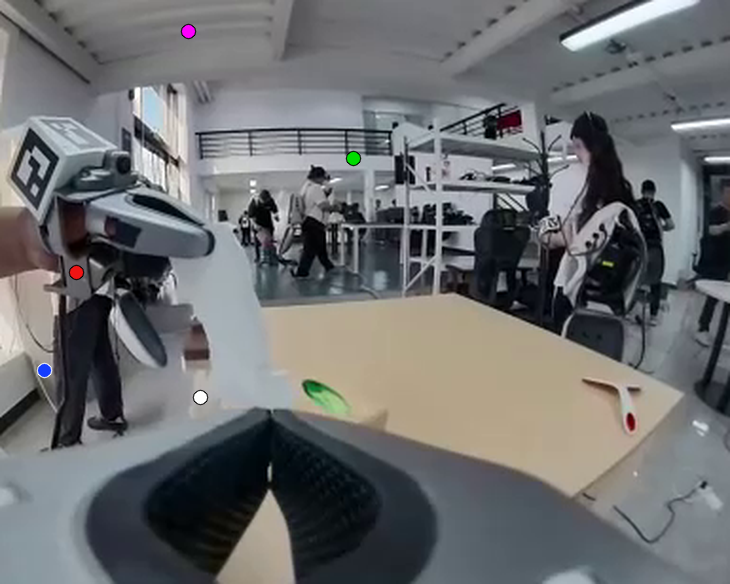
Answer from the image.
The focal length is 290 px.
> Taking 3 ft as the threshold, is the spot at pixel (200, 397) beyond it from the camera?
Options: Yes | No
Yes
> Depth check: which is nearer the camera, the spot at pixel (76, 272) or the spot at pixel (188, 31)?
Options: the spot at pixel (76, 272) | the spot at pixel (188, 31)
the spot at pixel (76, 272)
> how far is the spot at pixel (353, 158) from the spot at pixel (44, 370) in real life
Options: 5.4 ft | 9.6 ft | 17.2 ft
17.2 ft
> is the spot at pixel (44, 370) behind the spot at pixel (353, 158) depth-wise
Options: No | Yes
No
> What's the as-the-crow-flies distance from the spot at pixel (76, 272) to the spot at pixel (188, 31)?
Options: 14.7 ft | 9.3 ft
9.3 ft
